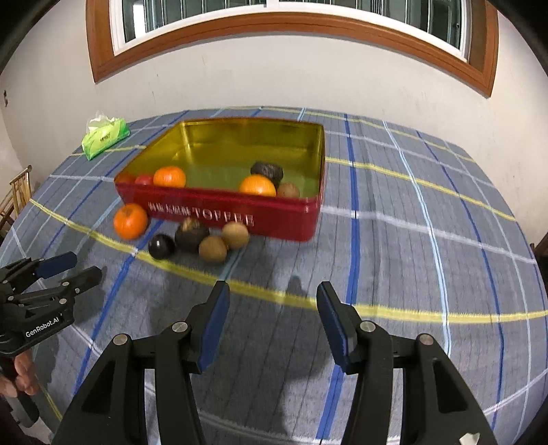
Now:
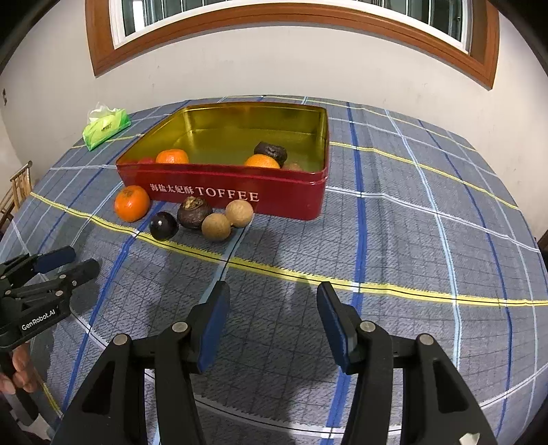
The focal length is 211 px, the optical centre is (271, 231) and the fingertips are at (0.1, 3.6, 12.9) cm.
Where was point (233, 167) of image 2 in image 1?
[228, 192]
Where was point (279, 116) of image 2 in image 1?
[276, 131]
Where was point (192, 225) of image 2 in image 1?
[189, 247]
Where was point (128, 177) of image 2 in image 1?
[126, 195]
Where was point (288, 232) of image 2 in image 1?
[282, 255]
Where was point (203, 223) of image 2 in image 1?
[200, 246]
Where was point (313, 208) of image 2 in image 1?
[308, 231]
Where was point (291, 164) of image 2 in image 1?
[287, 185]
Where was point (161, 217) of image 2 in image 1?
[159, 238]
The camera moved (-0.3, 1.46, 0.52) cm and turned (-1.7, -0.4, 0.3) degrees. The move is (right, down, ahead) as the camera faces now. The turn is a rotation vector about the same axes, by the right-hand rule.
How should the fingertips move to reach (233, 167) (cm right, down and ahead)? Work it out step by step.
In image 1: (228, 192)
Lens distortion: too large to triangulate
Estimated depth ≈ 16.1 cm
Right of the camera ≈ -3.1 cm
Down from the camera ≈ -5.1 cm
Offset = (right, down, depth) - fingertips = (-3.1, -5.1, 16.1) - (0.1, 3.6, 12.9) = (-3.2, -8.7, 3.2) cm
Would the fingertips close on that exact spot? no
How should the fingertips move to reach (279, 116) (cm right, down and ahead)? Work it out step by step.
In image 1: (276, 131)
Lens distortion: too large to triangulate
Estimated depth ≈ 28.2 cm
Right of the camera ≈ 1.1 cm
Down from the camera ≈ -17.3 cm
Offset = (right, down, depth) - fingertips = (1.1, -17.3, 28.2) - (0.1, 3.6, 12.9) = (1.0, -20.9, 15.3) cm
Would the fingertips close on that exact spot? no
